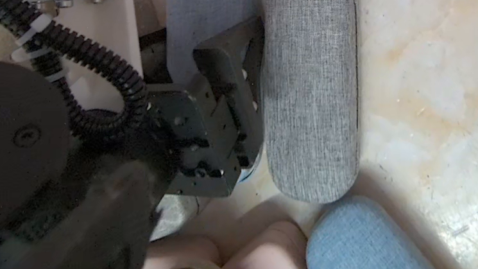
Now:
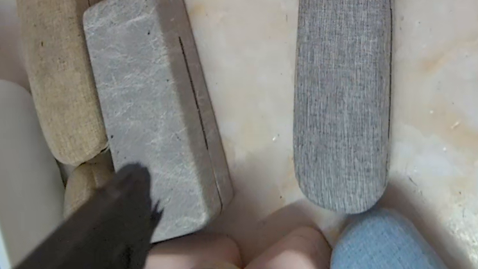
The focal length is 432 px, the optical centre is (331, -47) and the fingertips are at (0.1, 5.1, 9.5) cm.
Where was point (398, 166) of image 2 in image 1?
[369, 155]
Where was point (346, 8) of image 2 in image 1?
[311, 4]
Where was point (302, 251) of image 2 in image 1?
[279, 245]
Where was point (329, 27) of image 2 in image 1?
[295, 24]
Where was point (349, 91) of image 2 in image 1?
[317, 84]
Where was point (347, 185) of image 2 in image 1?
[318, 175]
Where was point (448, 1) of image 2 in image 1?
out of view
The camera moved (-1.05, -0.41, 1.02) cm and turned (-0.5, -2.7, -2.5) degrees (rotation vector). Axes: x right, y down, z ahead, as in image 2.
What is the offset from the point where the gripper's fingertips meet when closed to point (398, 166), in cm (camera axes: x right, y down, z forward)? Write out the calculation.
In image 1: (369, 155)
Lens distortion: small
With the camera's turn undone = (369, 155) rotated by (0.5, 2.7, 2.5) degrees = (381, 153)
Shift in x = 381 − 398 = -17 px
Pixels from centre = 381 − 331 = 50 px
Depth = (focal length × move right − pixels from centre × move ahead) / shift = (432 × (-1.05) − 50 × 1.02) / (-17) = (-453.6 − 51) / (-17) = -504.6 / (-17) = 29.7 cm
Right of the camera ≈ 4.6 cm
Down from the camera ≈ 13.7 cm
From the fingertips = (right, down, depth) − fingertips = (4.6, 13.7, 29.7) − (0.1, 5.1, 9.5) = (4.5, 8.6, 20.2) cm
Is that point where the fingertips would close? no
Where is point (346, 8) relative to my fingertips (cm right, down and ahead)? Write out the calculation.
In image 1: (311, 4)
Lens distortion: small
With the camera's turn undone = (311, 4) rotated by (0.5, 2.7, 2.5) degrees = (329, 0)
Shift in x = 329 − 346 = -17 px
Pixels from centre = 329 − 331 = -2 px
Depth = (focal length × move right − pixels from centre × move ahead) / shift = (432 × (-1.05) − (-2) × 1.02) / (-17) = (-453.6 − (-2.04)) / (-17) = -451.56 / (-17) = 26.6 cm
Right of the camera ≈ 0.9 cm
Down from the camera ≈ 3.1 cm
From the fingertips = (right, down, depth) − fingertips = (0.9, 3.1, 26.6) − (0.1, 5.1, 9.5) = (0.8, -2.0, 17.1) cm
Is that point where the fingertips would close? no
